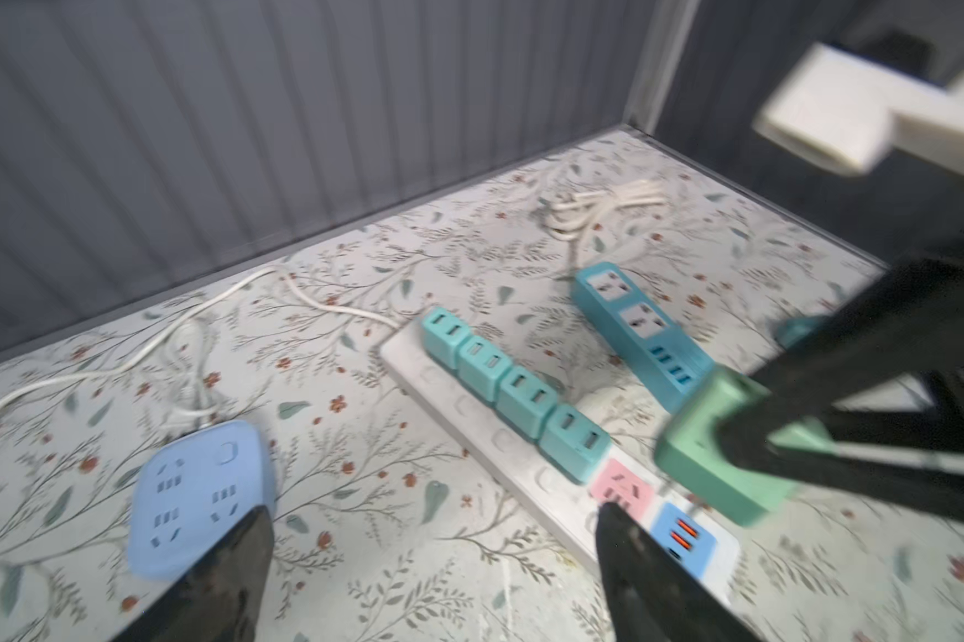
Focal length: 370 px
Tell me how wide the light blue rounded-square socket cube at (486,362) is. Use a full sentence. A gripper closing on the light blue rounded-square socket cube at (486,362) needs an opening of about 3.9 centimetres.
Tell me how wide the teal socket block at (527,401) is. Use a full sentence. A gripper closing on the teal socket block at (527,401) needs an opening of about 3.9 centimetres.
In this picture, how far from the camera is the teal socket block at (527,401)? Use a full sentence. The teal socket block at (527,401) lies at roughly 27.1 centimetres from the camera.
